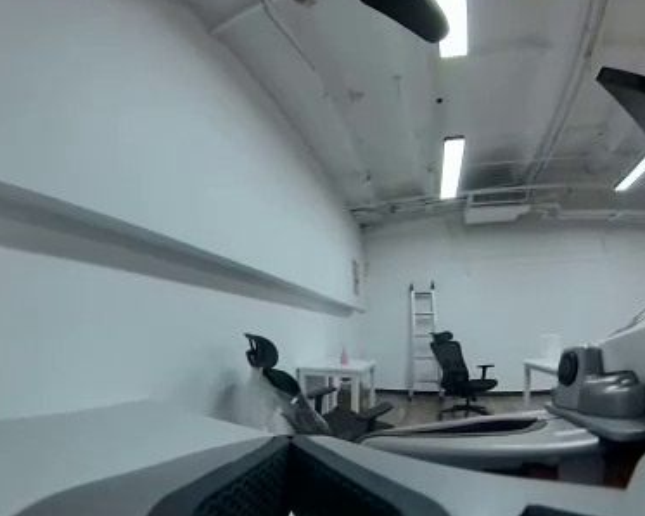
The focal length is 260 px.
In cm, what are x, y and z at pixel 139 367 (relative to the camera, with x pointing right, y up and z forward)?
(-80.7, -46.2, 90.8)

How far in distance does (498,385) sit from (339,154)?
4.117 meters

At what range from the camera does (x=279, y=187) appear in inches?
83.80

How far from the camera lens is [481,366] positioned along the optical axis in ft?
9.716

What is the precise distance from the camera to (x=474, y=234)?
4.342 m

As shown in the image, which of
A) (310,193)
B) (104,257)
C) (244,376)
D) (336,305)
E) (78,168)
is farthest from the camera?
(336,305)

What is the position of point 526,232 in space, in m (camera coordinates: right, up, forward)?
(3.497, 0.554, 4.053)

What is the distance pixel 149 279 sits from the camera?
3.496 ft

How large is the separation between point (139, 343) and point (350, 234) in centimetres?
346.3

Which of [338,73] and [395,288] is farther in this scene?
[395,288]

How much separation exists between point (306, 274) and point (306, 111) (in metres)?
1.571

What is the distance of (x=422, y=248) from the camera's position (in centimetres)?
456.2

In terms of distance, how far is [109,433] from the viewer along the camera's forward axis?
0.523 m

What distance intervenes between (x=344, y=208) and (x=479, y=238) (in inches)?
94.27

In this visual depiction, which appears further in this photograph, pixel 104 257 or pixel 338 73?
pixel 338 73

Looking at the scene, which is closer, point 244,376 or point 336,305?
point 244,376

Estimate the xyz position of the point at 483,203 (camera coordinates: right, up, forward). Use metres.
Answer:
(2.423, 0.884, 3.769)

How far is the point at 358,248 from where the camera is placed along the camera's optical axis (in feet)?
14.861

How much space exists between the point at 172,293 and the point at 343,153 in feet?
8.435

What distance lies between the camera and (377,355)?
4.251 metres

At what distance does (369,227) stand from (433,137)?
84.65 inches

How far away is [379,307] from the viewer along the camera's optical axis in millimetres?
4507

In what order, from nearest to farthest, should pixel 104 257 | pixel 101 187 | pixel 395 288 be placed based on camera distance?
pixel 101 187, pixel 104 257, pixel 395 288
